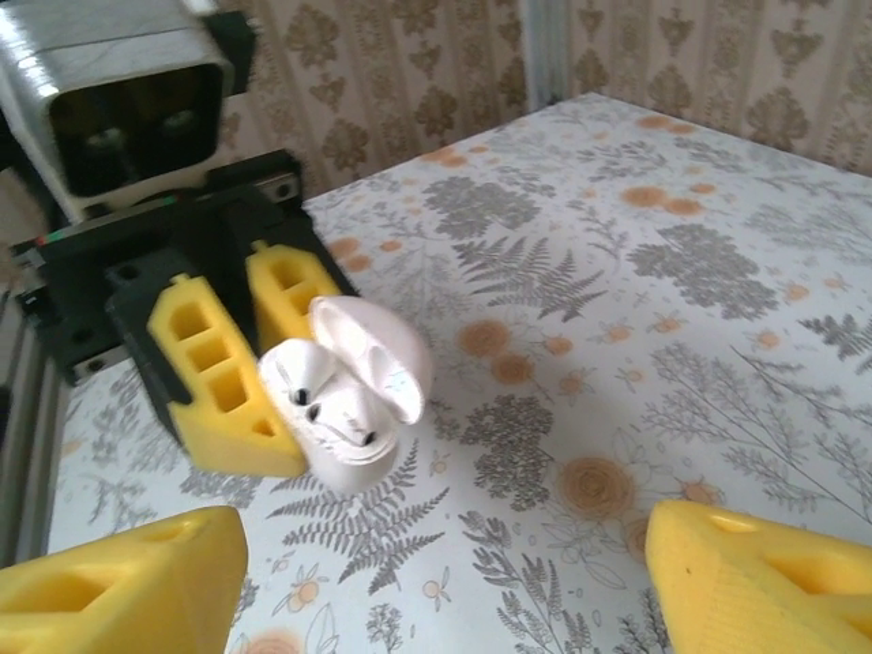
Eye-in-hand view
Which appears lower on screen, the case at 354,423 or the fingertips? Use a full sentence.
In the 2D image, the fingertips appear lower than the case at 354,423.
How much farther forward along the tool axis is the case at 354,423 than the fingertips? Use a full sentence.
The approach-axis offset between the TCP and the case at 354,423 is 43 millimeters.
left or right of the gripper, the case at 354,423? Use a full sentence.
In this image, the case at 354,423 sits on the gripper's left.
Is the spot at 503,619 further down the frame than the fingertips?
Yes.
